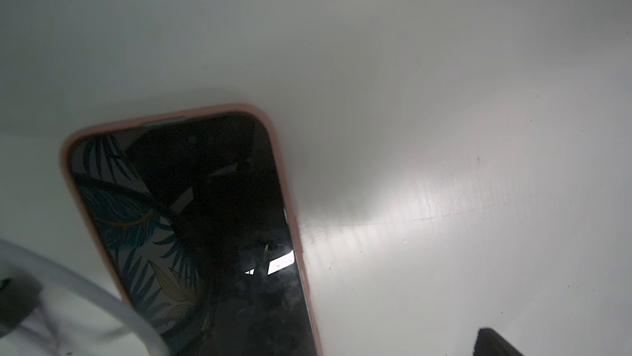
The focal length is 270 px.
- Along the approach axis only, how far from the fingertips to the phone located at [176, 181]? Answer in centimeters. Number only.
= 3.0
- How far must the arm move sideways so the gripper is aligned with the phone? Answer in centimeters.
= left by 6.5
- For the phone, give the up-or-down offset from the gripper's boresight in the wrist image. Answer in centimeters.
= up by 4.5
